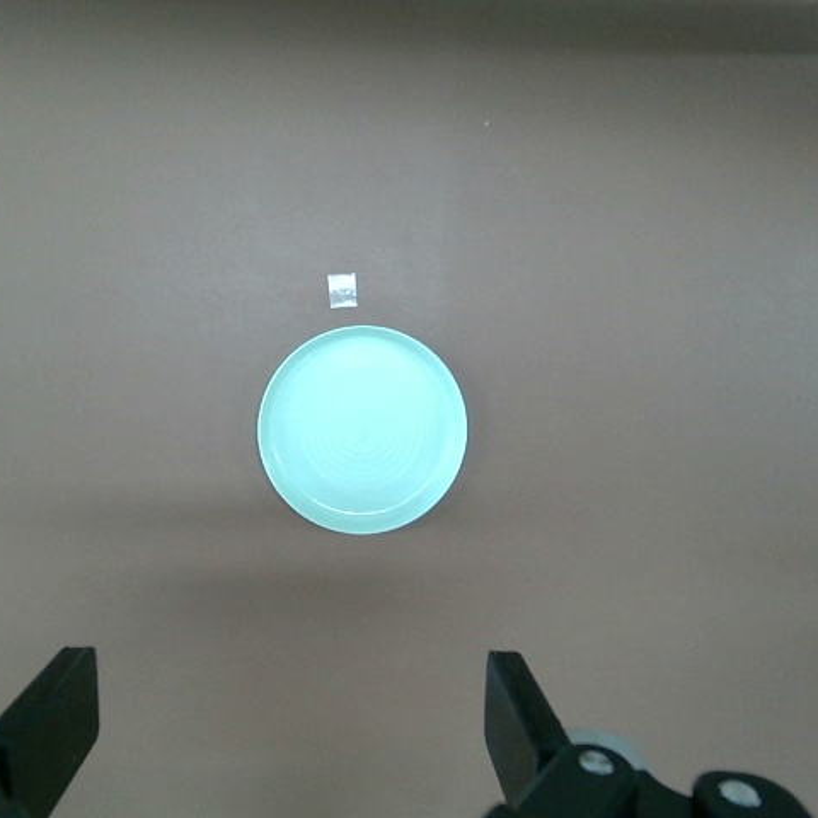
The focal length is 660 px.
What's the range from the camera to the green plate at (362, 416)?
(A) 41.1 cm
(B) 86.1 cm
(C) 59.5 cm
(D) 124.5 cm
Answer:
(C)
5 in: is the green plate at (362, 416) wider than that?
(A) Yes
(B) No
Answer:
(A)
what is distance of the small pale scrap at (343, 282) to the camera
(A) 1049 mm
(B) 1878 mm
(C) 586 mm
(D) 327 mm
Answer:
(C)
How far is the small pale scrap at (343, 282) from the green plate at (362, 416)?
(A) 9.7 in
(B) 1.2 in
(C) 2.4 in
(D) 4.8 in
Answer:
(D)
